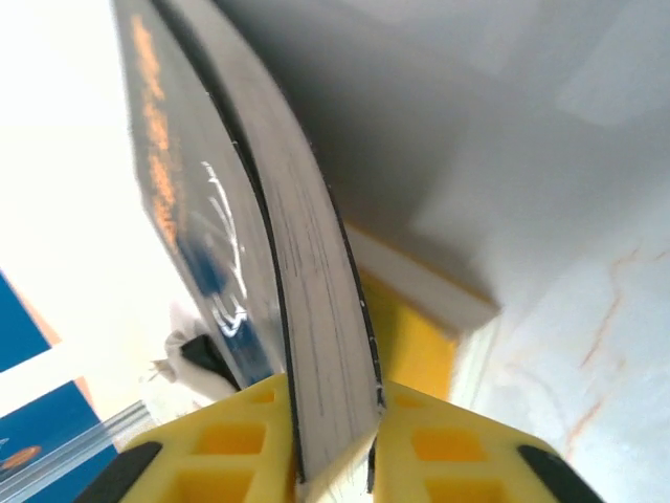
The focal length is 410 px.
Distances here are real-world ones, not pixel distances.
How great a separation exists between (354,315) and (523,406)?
85 mm

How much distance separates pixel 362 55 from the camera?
0.388 feet

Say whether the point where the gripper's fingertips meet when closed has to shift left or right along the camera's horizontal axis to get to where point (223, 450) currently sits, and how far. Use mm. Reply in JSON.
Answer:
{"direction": "left", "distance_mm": 21}

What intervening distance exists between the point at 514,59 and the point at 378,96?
0.041 metres

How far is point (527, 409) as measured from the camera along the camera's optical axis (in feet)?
0.416

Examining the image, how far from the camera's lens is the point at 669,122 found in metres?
0.073

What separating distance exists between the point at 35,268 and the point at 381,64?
53.2 cm

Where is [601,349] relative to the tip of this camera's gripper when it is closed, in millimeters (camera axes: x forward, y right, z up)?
(7, 65, 10)

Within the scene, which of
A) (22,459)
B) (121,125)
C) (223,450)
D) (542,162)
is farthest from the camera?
(22,459)

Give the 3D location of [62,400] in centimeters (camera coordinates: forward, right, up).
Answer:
(72.5, -48.1, -26.9)

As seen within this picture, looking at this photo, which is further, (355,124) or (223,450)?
(355,124)

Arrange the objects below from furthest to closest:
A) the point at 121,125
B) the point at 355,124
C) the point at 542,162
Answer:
the point at 121,125 → the point at 355,124 → the point at 542,162

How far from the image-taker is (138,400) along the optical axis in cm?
93.6

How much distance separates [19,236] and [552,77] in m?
0.529

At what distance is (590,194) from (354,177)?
7.4 centimetres

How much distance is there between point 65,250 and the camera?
0.498 m

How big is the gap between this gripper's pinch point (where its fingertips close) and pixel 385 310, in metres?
0.039

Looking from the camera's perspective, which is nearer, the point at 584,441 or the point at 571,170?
the point at 571,170

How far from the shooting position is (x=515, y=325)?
0.117 m

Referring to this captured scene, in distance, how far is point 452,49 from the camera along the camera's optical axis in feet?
0.320

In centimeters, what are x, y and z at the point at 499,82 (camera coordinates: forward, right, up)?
(9.3, 3.8, 3.8)

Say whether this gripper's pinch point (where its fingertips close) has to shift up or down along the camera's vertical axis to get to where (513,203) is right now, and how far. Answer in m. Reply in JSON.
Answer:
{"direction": "up", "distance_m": 0.046}

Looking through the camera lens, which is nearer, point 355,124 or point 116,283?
point 355,124

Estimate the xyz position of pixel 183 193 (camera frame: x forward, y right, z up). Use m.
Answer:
(0.197, -0.071, 0.027)

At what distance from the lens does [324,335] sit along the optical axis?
72mm

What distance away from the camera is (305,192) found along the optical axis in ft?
0.271

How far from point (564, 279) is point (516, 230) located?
0.054 ft
